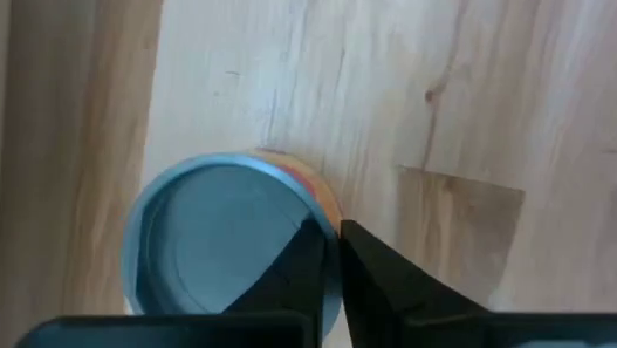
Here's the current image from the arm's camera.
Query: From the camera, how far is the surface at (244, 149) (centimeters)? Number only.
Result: 13
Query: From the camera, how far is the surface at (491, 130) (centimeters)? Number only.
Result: 12
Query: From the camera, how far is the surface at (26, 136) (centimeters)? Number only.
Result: 12
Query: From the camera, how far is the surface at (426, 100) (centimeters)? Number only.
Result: 12
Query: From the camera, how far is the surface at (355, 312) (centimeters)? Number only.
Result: 8
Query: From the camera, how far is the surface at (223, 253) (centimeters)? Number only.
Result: 12
